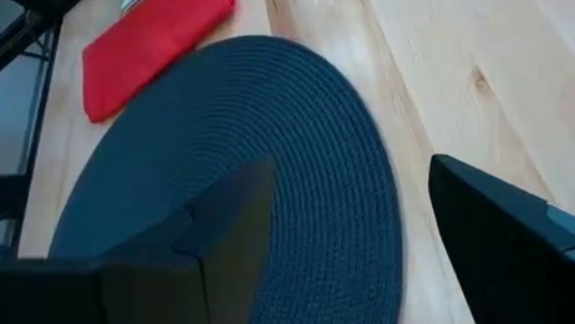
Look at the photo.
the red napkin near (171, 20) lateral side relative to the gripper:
Left
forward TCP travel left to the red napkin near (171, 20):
364 millimeters
